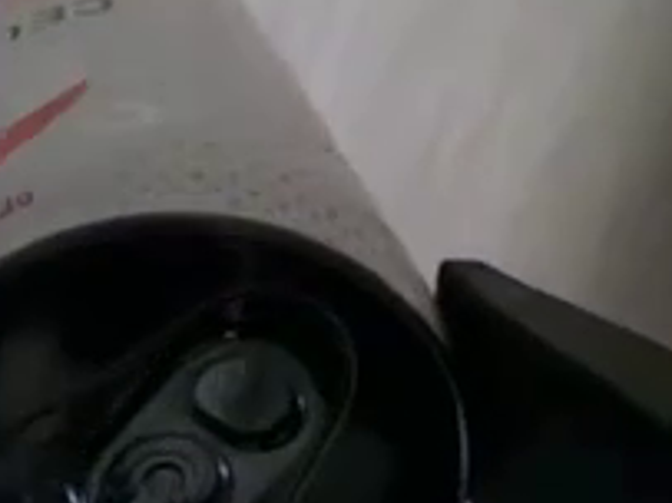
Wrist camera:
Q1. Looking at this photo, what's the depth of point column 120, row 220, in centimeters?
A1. roughly 8.7 centimeters

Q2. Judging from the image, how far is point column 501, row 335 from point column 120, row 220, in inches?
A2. roughly 1.4 inches

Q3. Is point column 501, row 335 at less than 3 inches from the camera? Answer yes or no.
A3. no

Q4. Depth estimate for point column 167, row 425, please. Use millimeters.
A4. roughly 95 millimeters

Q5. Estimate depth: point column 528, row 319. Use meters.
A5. roughly 0.098 meters

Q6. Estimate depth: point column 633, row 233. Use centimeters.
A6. roughly 30.3 centimeters

